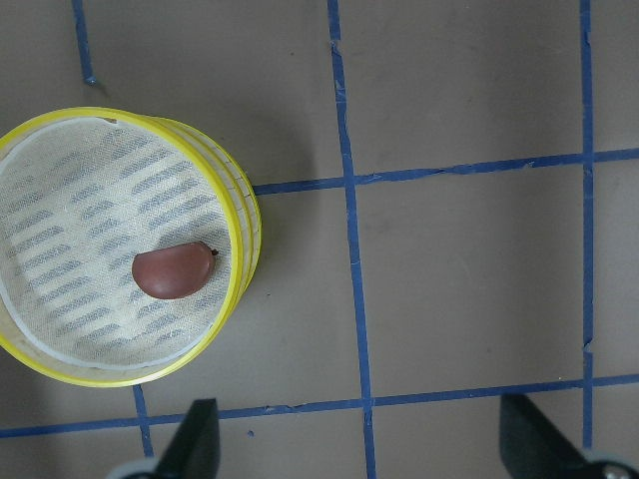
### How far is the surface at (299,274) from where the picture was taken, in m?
0.478m, roughly.

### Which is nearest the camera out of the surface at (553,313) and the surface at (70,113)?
The surface at (70,113) is nearer the lens.

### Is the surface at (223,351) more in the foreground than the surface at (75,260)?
no

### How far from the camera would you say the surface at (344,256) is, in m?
Its depth is about 0.474m.

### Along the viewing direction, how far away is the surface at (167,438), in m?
That's 0.511m.

